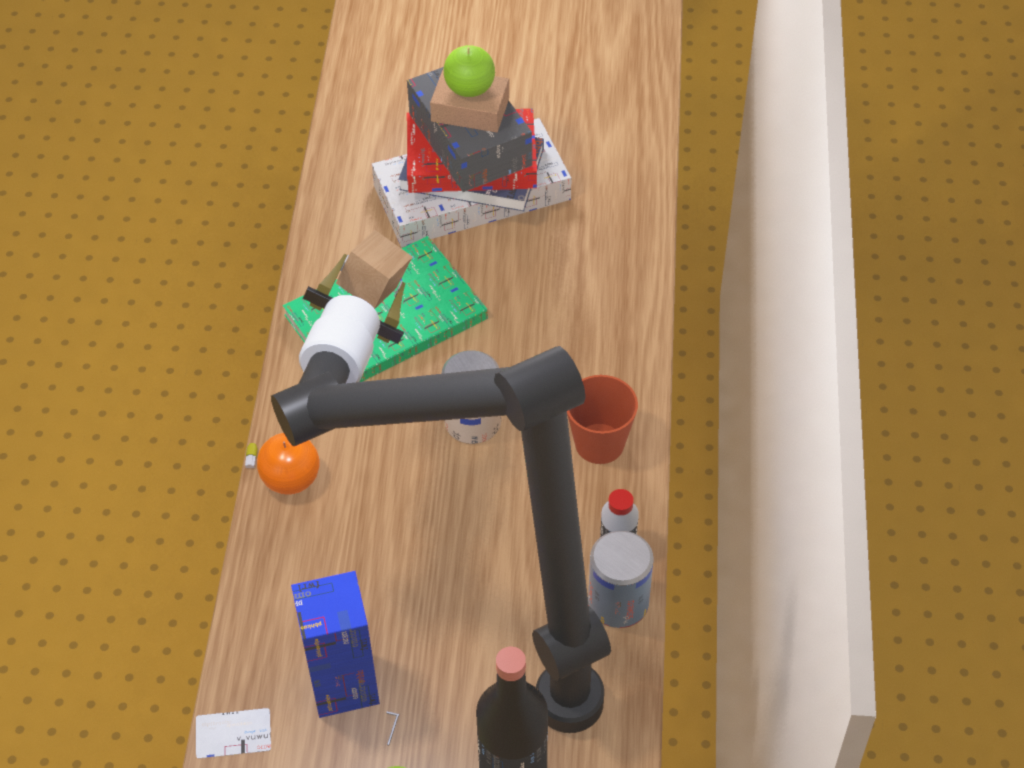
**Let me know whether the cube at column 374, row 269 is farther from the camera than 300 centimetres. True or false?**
false

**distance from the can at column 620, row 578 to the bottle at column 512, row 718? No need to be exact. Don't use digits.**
twenty-eight centimetres

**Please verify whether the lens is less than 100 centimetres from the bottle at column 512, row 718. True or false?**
false

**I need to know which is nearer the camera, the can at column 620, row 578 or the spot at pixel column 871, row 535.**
the can at column 620, row 578

